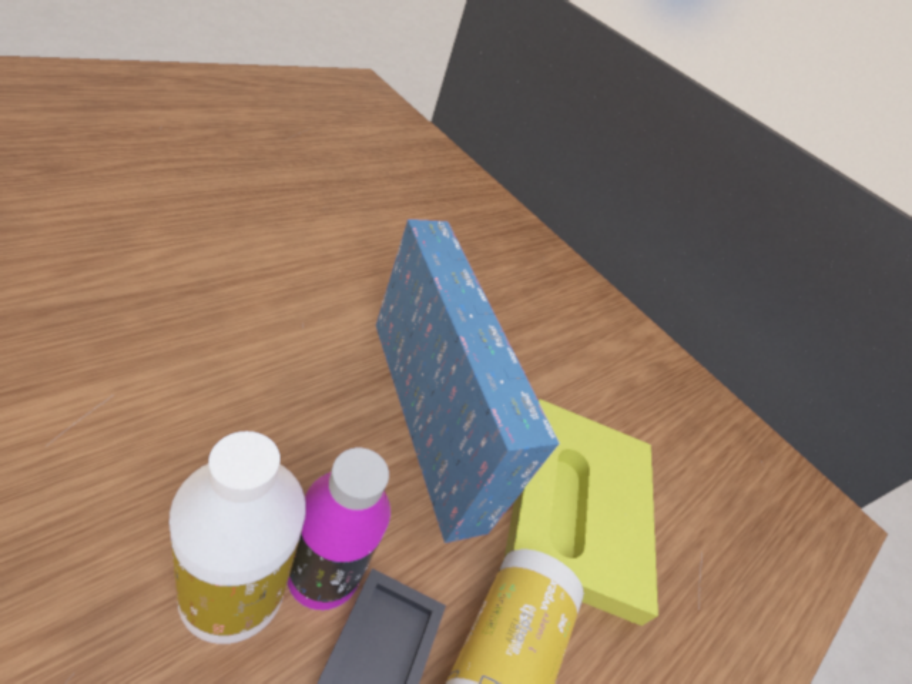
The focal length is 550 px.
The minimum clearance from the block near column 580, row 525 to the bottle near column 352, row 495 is 11.1 cm.
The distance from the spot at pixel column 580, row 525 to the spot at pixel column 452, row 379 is 17.8 cm.
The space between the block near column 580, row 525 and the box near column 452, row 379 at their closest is 1.7 cm.
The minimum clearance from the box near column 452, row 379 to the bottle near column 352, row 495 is 6.8 cm.
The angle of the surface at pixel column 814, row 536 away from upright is 90 deg.
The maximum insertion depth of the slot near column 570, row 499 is 2.2 cm.
